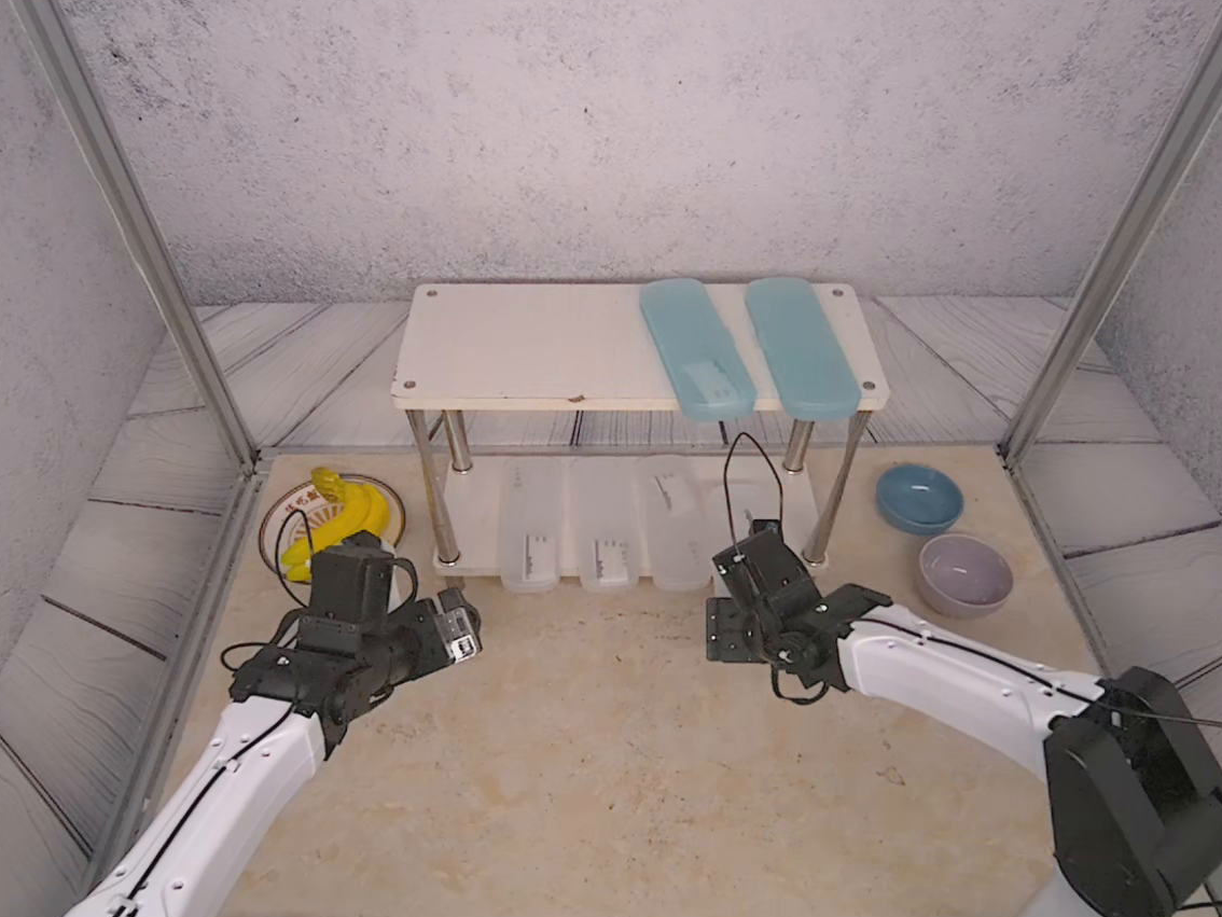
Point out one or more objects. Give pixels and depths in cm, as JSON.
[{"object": "white two-tier shelf", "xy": [556, 446], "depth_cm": 127.2}, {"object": "blue ceramic bowl", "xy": [917, 498], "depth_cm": 114.8}, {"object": "purple ceramic bowl", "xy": [963, 577], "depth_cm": 105.1}]
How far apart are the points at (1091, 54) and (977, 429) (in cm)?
53.6
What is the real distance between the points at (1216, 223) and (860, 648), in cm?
67.9
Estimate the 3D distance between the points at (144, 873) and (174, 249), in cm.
82.3
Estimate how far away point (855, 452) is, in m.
0.89
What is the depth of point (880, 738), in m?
0.94
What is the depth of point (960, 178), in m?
0.96
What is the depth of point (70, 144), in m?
0.88
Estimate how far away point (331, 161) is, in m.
0.94
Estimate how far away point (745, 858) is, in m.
0.85
